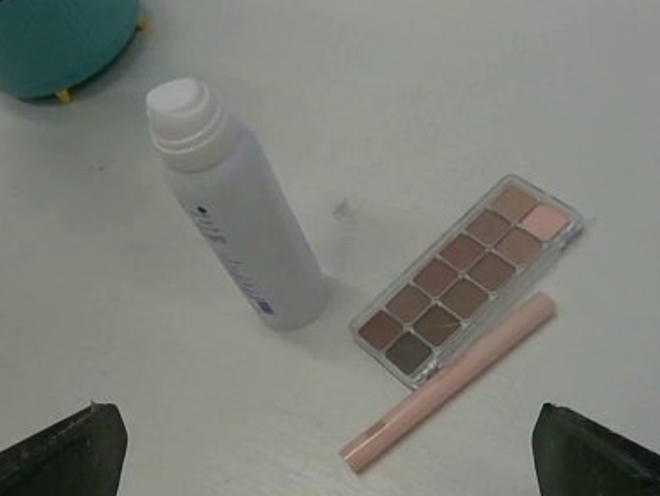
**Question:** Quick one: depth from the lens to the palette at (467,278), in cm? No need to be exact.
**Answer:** 36 cm

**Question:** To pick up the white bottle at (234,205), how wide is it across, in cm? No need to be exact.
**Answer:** 4 cm

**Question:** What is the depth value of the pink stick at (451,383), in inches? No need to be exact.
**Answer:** 13 in

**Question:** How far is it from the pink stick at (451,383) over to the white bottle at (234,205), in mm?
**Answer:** 134 mm

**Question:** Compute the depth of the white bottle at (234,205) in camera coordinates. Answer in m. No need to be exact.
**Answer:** 0.29 m

